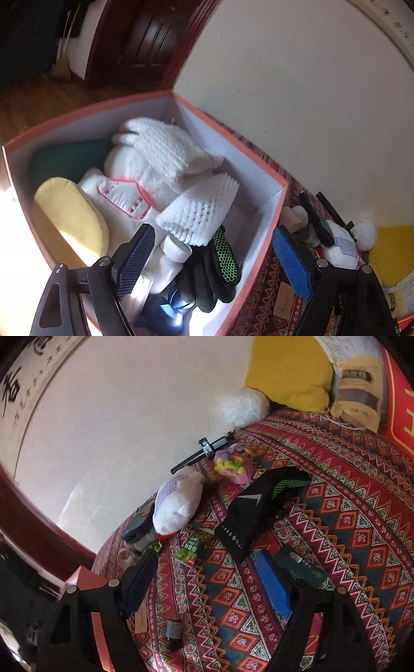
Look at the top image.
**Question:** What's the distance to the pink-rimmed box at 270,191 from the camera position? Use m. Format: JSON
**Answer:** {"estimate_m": 0.254}

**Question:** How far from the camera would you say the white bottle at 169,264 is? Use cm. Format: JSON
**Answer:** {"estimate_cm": 15.8}

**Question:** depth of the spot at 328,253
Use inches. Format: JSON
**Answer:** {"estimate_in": 12.9}

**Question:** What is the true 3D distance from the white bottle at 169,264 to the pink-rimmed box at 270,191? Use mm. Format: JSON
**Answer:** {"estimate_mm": 180}

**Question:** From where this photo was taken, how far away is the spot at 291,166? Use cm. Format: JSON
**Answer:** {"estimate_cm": 64.1}

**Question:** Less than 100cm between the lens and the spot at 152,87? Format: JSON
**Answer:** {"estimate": false}

